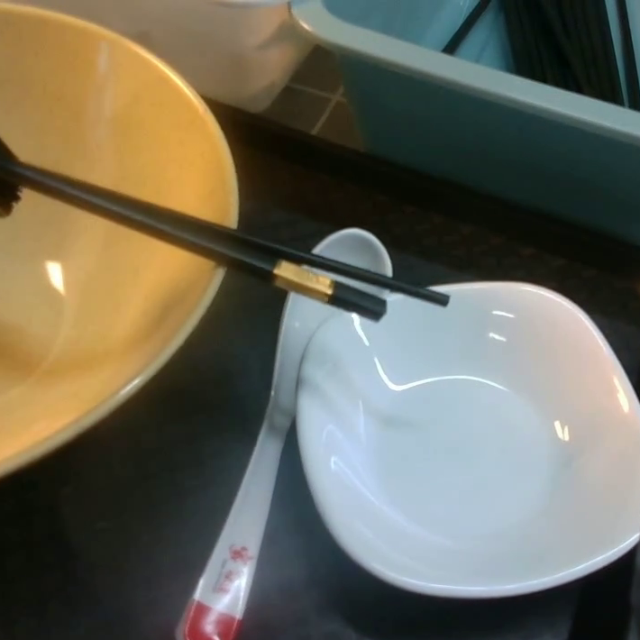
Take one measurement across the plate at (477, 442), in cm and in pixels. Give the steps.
True size: about 12.6 cm
Edge pixels: (310, 490), (637, 396)
Size in pixels = sqrt((637 - 310)^2 + (490 - 396)^2) = 340 px
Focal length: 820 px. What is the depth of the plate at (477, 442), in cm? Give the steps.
Distance from the camera = focal length * true size / size in pixels = 820 * 12.6 / 340 = 30.4 cm
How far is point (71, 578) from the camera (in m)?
0.287
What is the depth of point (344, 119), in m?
0.442
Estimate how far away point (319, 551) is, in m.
0.298
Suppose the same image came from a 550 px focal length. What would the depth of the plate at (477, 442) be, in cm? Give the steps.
Distance from the camera = focal length * true size / size in pixels = 550 * 12.6 / 340 = 20.4 cm
